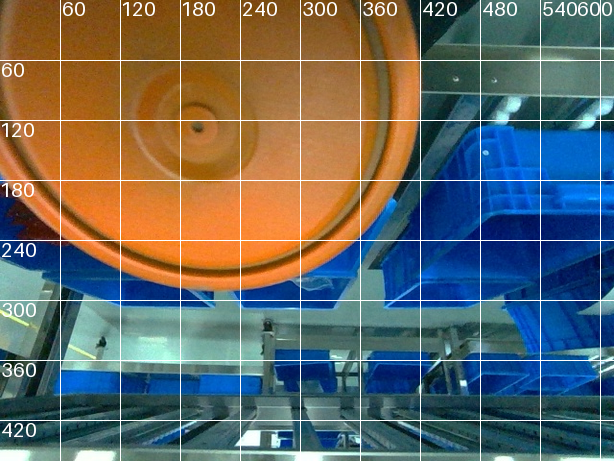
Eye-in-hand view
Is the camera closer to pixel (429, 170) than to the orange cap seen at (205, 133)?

no

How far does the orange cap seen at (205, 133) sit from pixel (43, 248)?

About 1050 millimeters apart.

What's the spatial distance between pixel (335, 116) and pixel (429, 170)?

That's roughly 673 millimeters.

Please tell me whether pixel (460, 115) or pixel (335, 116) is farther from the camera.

Pixel (460, 115), I'd say.

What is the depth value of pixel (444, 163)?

I'd estimate 747 millimeters.

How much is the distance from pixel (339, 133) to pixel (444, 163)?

About 688 millimeters, straight-line.

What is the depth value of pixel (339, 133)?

About 119 millimeters.

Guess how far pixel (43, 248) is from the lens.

That's 959 millimeters.

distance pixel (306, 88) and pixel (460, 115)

Looks like 553 millimeters.

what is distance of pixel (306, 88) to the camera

Estimated at 112 millimeters.

